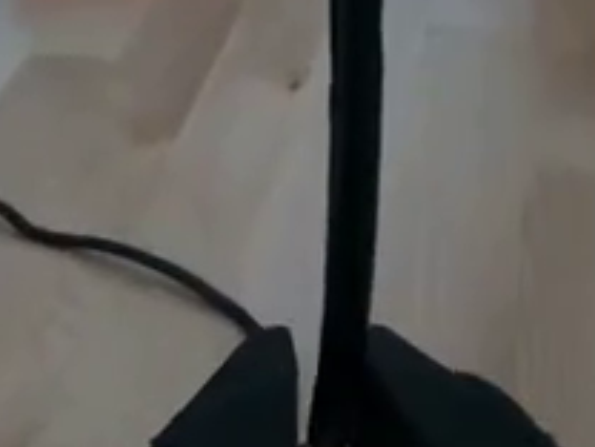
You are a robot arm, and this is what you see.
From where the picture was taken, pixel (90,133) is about 36cm away.
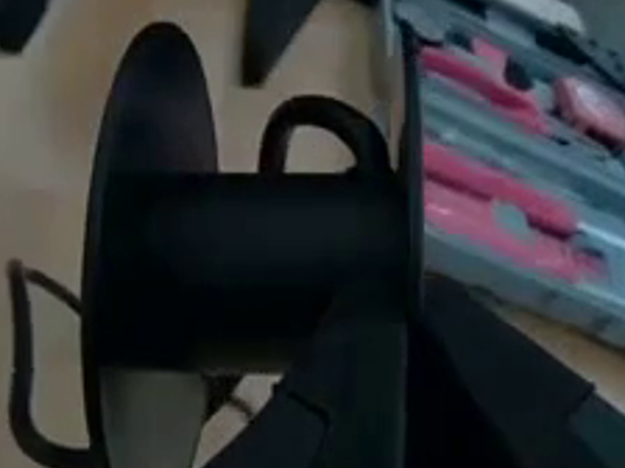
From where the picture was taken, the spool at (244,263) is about 12cm away.
